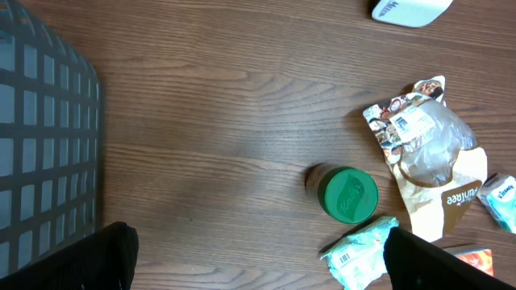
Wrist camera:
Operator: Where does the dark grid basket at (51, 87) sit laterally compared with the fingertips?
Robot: Maybe 17.5 cm left.
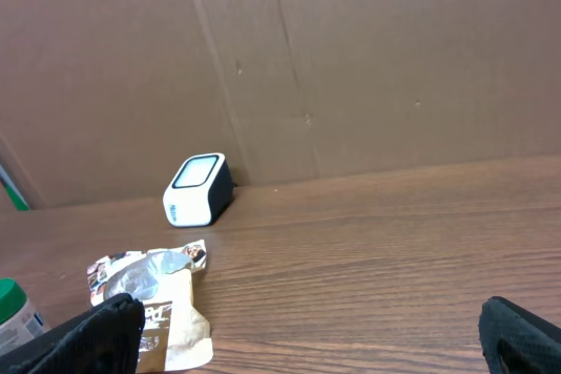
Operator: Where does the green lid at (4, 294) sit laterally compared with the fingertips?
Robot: Maybe 32.2 cm left.
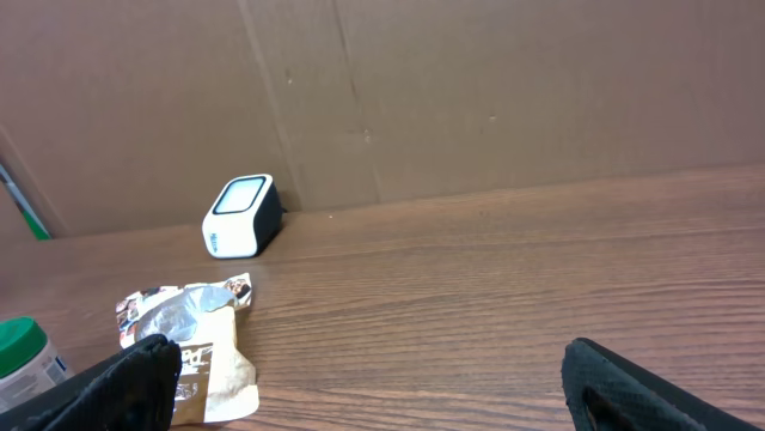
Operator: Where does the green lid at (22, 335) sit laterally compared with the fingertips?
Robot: Maybe 32.2 cm left.
